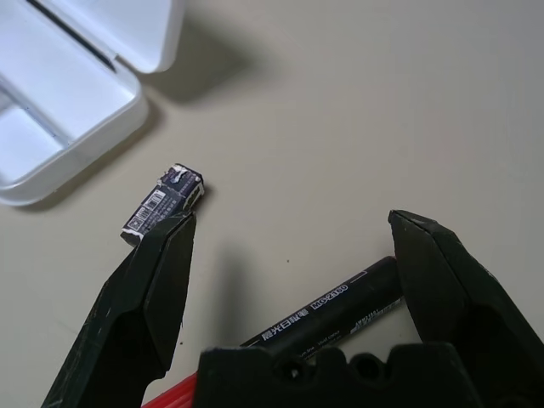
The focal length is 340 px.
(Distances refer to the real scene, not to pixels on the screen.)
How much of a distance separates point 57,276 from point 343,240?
129mm

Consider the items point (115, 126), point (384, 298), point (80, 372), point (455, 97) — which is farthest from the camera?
point (455, 97)

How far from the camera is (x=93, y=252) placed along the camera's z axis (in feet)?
0.489

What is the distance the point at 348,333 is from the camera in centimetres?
13.4

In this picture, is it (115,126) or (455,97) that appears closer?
(115,126)

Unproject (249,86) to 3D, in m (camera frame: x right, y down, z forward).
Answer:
(-0.010, -0.069, 0.196)

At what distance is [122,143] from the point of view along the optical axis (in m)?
0.177

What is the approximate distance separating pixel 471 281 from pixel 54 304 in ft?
0.496

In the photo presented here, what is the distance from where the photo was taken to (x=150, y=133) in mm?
180

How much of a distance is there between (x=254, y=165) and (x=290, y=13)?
0.123 m

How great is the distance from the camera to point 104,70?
182 mm

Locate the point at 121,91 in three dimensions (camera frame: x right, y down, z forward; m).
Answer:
(-0.079, -0.061, 0.180)

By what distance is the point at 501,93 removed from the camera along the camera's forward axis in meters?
0.203

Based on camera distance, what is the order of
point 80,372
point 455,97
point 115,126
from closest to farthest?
1. point 80,372
2. point 115,126
3. point 455,97

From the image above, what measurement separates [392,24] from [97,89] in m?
0.193

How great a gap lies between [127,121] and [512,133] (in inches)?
8.50

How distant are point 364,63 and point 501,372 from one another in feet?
0.611

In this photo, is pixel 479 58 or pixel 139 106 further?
pixel 479 58

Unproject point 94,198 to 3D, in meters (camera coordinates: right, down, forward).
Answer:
(-0.083, -0.002, 0.161)

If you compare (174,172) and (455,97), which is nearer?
(174,172)

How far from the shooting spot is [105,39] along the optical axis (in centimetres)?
16.9

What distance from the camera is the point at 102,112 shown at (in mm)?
178

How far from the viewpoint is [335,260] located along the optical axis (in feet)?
0.504
